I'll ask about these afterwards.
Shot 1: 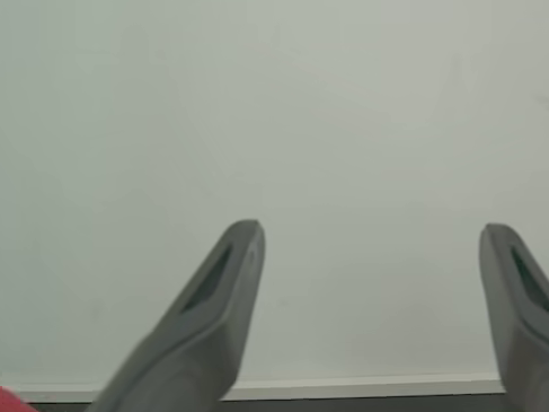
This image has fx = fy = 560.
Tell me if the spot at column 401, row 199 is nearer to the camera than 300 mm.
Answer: no
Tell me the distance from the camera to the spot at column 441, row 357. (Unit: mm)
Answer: 730 mm
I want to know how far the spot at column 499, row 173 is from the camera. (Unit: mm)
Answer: 606 mm
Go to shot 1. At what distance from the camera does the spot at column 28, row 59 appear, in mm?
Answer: 715 mm
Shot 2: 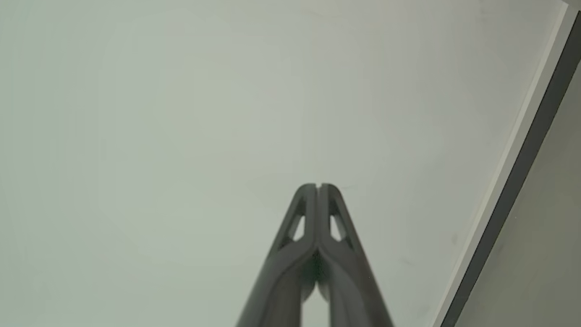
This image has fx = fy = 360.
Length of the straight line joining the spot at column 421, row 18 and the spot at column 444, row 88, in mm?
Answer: 132 mm
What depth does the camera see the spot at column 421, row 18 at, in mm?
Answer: 559 mm
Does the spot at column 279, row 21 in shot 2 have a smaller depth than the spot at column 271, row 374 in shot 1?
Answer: yes
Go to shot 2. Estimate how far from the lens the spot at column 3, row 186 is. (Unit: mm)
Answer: 737 mm
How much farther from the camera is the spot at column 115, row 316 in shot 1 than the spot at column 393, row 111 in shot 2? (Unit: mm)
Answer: 205 mm
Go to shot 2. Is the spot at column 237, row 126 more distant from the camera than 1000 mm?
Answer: no
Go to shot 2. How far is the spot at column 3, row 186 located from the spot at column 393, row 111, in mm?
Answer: 774 mm
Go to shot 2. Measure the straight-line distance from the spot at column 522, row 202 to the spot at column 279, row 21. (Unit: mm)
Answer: 612 mm
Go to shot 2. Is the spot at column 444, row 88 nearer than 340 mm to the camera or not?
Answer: no
